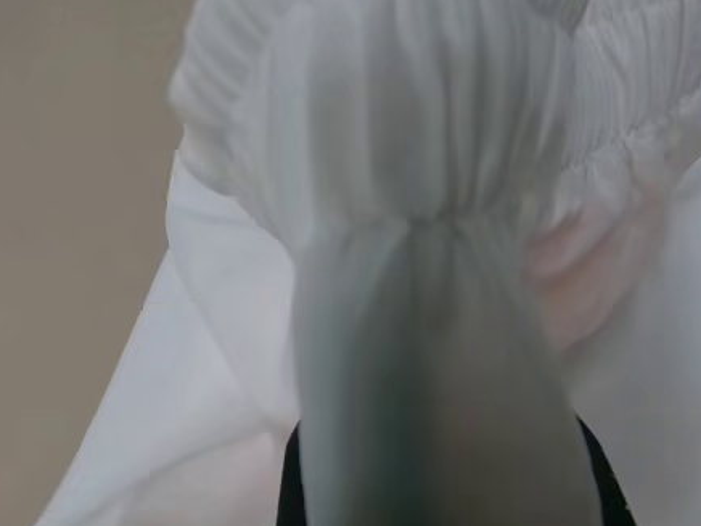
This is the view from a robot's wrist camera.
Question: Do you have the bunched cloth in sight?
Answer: yep

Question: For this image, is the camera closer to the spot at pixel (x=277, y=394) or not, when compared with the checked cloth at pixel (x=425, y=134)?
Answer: I don't see the checked cloth anywhere in the frame.

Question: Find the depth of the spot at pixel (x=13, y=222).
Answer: It's roughly 0.289 m from the lens.

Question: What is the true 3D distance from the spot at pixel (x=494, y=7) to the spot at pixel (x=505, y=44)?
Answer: Roughly 0.005 m.

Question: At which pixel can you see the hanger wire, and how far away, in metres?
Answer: This photo doesn't show any hanger wire.

